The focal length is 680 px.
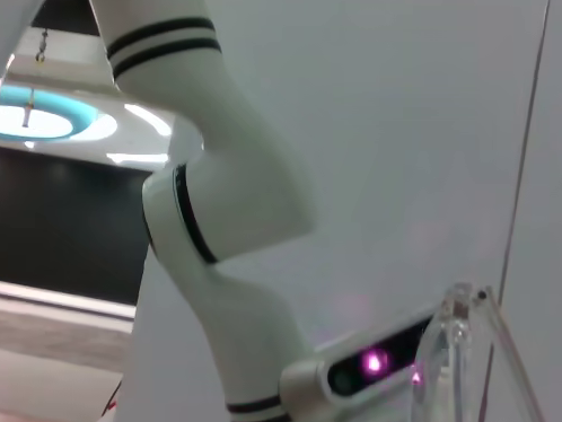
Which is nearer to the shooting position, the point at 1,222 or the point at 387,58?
the point at 387,58

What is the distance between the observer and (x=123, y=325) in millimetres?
3743

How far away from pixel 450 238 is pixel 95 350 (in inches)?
115.16

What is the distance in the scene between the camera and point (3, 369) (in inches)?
114.94

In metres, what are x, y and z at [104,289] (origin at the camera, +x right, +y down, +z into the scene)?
(-0.977, 0.434, 3.773)

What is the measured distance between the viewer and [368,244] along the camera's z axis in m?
0.721

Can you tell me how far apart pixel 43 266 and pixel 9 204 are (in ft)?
1.347

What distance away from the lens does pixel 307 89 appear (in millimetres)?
749

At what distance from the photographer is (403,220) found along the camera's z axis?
2.365 feet

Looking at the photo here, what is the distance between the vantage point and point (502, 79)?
73.1cm

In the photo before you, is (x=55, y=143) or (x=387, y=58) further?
(x=55, y=143)

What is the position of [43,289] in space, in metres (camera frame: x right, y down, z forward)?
(-1.315, 0.435, 3.782)

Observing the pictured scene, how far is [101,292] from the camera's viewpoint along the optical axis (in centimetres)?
377.1

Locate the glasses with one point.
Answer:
(458, 375)

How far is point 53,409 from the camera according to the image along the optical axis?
8.620 ft

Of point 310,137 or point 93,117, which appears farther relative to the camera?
point 93,117

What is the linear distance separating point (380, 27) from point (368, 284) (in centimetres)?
28.2

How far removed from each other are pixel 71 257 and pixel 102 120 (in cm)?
79.4
